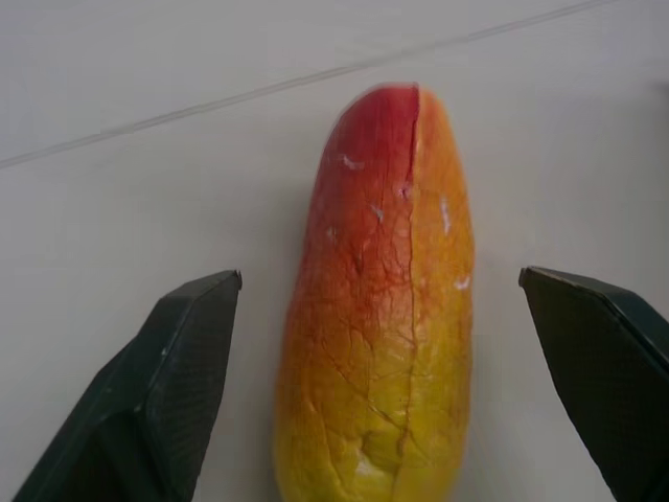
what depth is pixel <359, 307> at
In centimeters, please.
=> 8cm
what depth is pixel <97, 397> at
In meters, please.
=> 0.06m
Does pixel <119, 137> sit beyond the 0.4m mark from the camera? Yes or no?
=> No
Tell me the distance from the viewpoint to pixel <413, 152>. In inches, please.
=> 4in
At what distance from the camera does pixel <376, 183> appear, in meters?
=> 0.10m
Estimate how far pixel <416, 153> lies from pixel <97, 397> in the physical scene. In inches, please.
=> 3in
